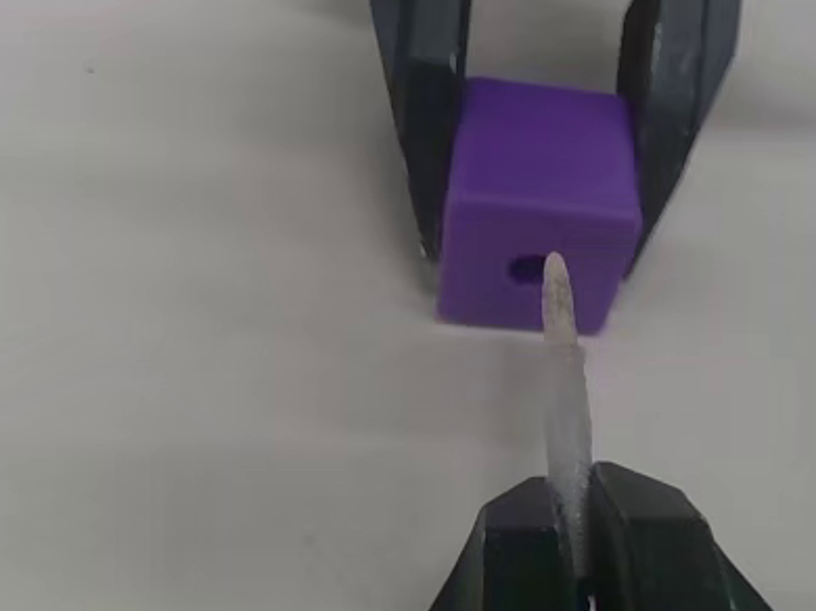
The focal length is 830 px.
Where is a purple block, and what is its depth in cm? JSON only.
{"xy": [545, 153], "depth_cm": 12.3}
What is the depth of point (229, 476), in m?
0.12
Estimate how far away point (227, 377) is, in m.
0.13
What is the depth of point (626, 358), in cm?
13.7
